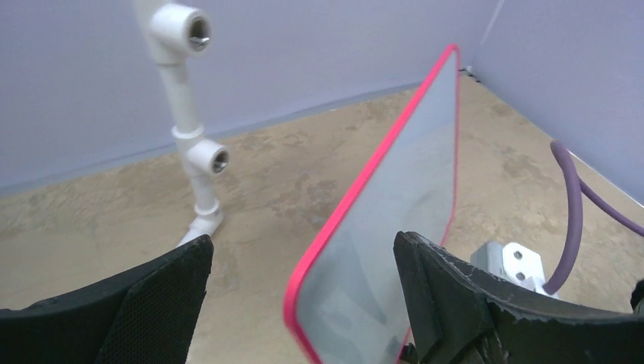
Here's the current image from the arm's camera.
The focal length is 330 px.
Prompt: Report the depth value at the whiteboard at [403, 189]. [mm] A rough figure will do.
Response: Somewhere near 284 mm.

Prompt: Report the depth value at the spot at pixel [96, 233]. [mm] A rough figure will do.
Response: Somewhere near 473 mm.

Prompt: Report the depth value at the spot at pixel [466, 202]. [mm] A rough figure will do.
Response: Somewhere near 573 mm.

